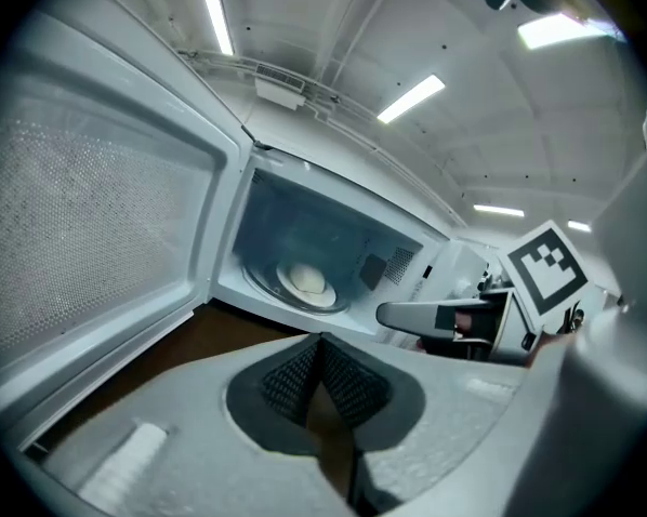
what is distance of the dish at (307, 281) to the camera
about 30.3 cm
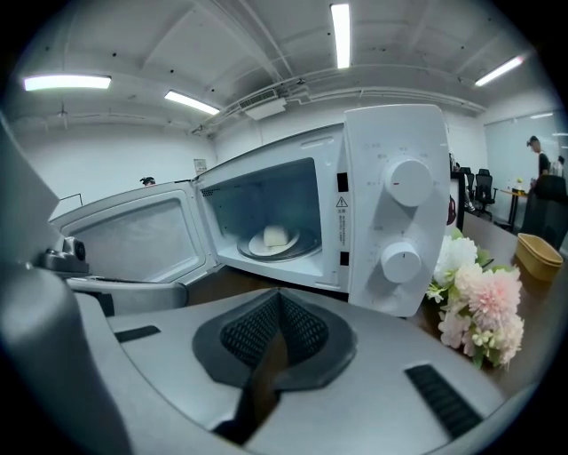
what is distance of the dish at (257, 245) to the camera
about 32.3 cm
